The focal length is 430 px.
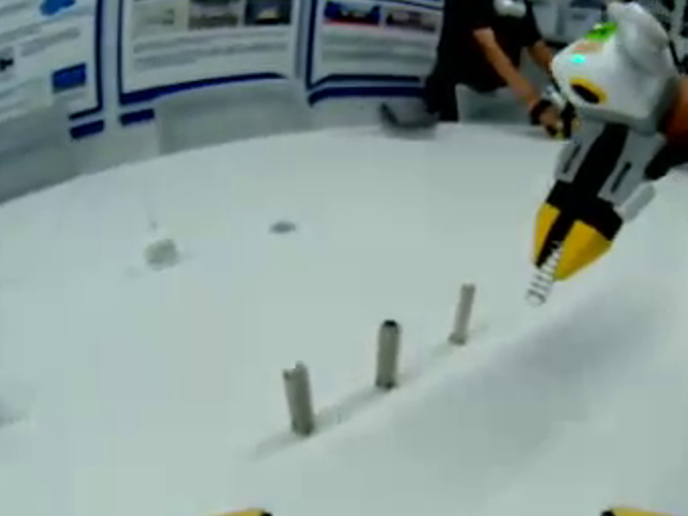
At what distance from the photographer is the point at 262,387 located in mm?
316

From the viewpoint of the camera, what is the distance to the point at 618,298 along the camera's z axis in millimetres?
431

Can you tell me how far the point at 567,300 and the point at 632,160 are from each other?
0.229 meters

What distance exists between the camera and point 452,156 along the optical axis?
3.185 feet

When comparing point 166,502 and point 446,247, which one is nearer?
point 166,502

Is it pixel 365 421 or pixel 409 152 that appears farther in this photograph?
pixel 409 152

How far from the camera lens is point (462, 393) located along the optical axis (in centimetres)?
30.7

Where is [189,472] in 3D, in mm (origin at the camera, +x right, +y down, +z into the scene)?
(-108, 134, 245)

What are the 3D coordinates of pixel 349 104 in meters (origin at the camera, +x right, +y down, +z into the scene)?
(0.001, -0.918, 2.459)

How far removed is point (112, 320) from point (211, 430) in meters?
0.191

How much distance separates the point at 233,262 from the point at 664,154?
43.8 centimetres

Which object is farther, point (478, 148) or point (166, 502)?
point (478, 148)

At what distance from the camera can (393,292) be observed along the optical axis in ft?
1.430

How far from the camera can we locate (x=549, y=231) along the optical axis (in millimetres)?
288

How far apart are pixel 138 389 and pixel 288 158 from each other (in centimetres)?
66.6

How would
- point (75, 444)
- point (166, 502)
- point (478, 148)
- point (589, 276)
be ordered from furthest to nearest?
point (478, 148) > point (589, 276) > point (75, 444) > point (166, 502)

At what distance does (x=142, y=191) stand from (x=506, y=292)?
0.657 m

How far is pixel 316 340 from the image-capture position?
366 mm

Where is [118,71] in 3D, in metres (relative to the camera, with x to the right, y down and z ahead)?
(-1.093, -0.889, 1.690)

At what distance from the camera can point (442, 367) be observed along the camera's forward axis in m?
0.335

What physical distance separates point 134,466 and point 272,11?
2230 millimetres

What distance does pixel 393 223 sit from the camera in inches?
23.43

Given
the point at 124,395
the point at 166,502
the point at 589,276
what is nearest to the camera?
the point at 166,502
